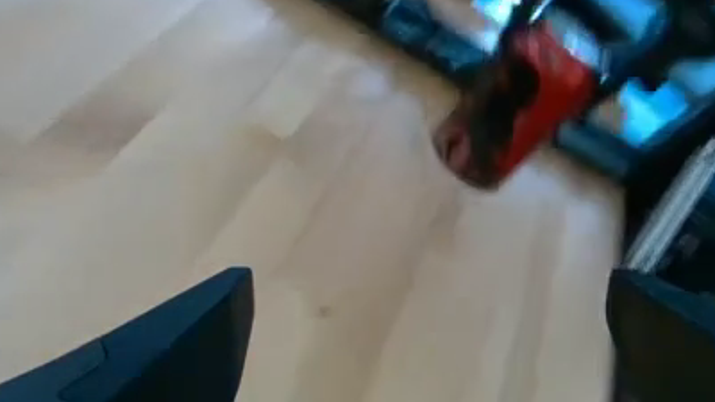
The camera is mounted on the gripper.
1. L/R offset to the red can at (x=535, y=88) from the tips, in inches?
That's 3.7 inches right.
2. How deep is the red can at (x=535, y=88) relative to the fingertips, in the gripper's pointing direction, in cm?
Estimated 28.7 centimetres.
